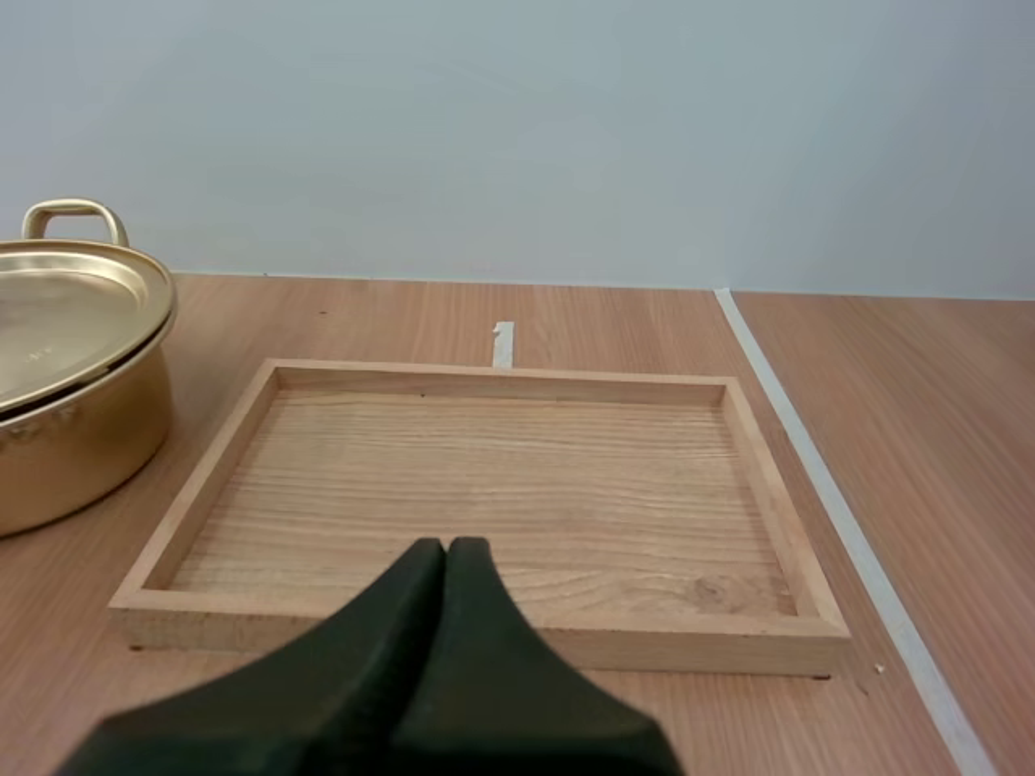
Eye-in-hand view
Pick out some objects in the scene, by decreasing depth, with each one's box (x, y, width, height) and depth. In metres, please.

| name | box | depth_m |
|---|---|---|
| gold pot lid | [0, 200, 175, 214] | 0.283 |
| wooden tray | [112, 361, 735, 315] | 0.276 |
| gold metal pot | [0, 200, 176, 335] | 0.246 |

